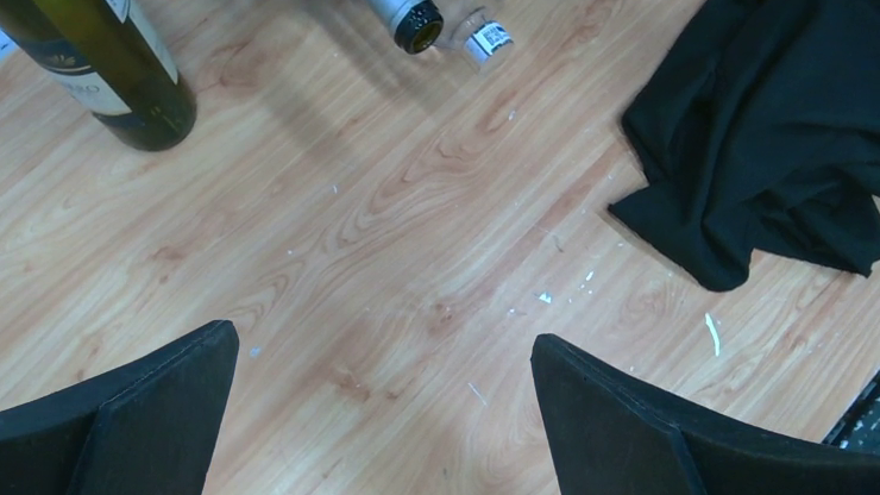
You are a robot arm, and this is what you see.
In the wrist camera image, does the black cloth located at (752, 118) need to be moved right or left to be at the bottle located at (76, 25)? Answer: Left
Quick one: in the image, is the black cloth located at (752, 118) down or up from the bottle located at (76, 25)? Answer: Down
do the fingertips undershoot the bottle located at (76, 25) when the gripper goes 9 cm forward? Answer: Yep
